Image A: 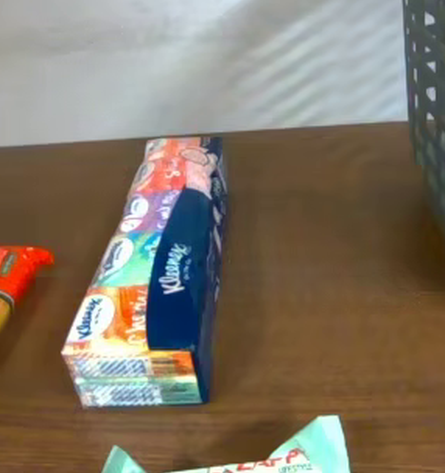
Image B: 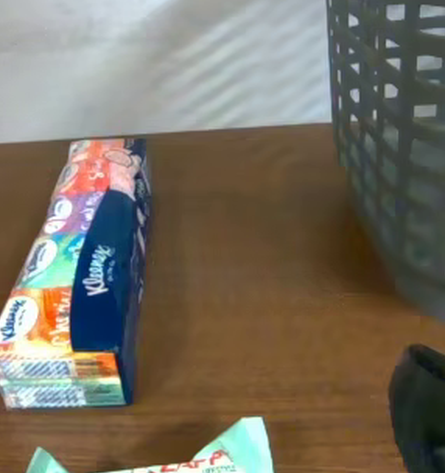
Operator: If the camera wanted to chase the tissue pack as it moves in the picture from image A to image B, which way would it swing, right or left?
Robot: Left
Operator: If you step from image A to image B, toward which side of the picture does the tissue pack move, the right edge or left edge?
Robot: Left edge
